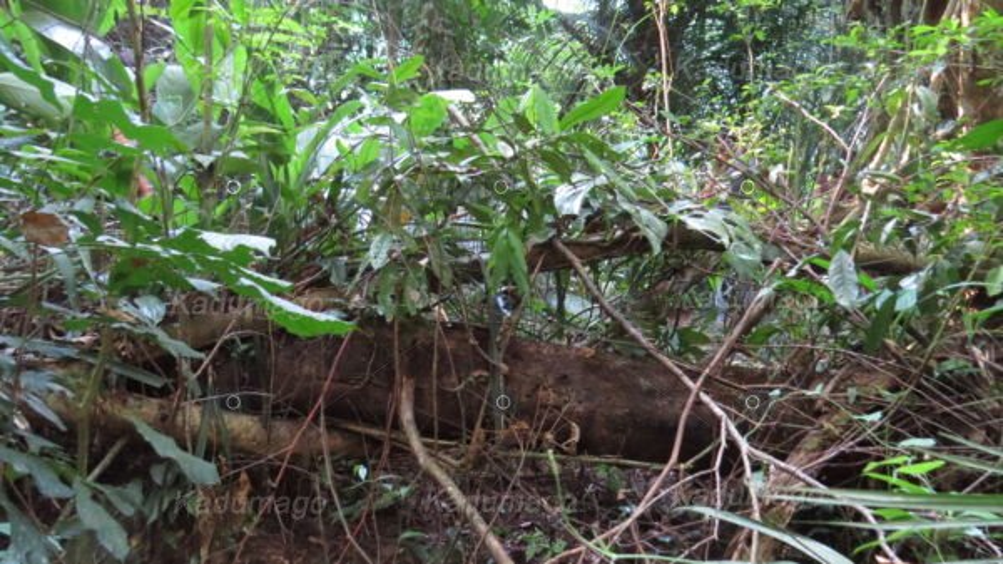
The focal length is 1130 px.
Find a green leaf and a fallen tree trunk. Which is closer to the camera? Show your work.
Green leaf: at (293, 312), depth ≈ 300.2 cm
Fallen tree trunk: at (460, 389), depth ≈ 414.2 cm
Depths: 300.2 < 414.2
Answer: green leaf
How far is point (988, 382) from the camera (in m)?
3.87
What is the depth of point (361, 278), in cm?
414.0
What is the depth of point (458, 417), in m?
4.24
